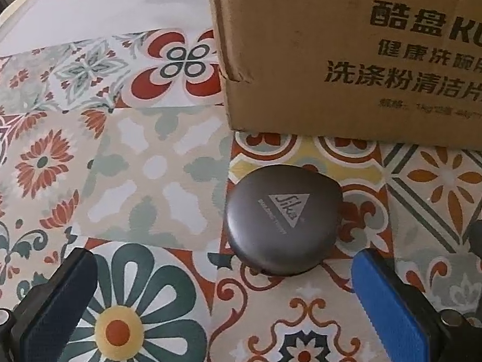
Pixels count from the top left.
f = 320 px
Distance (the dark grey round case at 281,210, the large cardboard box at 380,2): 0.10 m
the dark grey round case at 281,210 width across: 0.05 m
